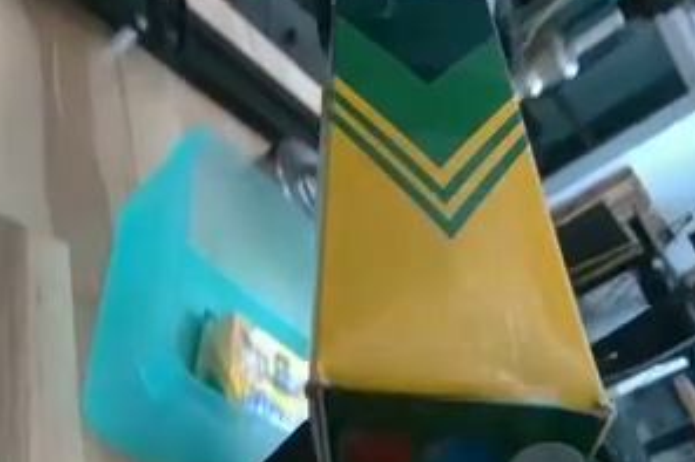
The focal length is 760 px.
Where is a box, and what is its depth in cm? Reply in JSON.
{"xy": [435, 221], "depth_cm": 8.2}
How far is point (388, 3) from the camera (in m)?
0.116
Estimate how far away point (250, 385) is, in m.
0.388
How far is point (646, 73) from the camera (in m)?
3.480
